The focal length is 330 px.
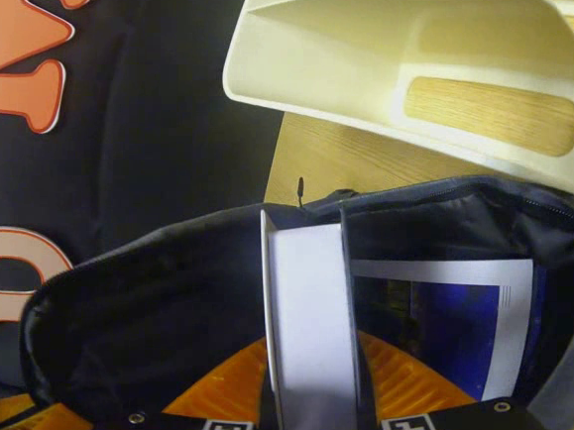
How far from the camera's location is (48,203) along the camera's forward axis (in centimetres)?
43.6

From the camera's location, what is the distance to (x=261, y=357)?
0.122 meters

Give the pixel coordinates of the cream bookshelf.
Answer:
(442,21)

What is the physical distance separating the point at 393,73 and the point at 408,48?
3.8 cm

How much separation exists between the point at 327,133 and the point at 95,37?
0.398 m

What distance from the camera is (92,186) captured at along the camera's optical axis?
47.7cm

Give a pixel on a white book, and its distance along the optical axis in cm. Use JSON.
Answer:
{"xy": [311, 339], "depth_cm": 10.6}

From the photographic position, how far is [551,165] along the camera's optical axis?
0.156m

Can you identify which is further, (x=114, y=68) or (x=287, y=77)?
(x=114, y=68)

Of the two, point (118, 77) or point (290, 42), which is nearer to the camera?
point (290, 42)

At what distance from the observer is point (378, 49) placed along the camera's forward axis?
0.257 metres

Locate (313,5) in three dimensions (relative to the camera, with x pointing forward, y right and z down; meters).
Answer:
(0.179, 0.016, -0.169)

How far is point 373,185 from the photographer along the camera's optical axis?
13.84 inches

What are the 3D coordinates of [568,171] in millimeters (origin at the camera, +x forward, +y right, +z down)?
(144, 182, -31)

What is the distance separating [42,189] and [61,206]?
2.09 inches

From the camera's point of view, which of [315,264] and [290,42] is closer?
[315,264]

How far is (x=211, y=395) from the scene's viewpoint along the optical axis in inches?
3.58

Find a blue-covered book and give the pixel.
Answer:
(453, 323)

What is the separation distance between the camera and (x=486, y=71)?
0.636 ft
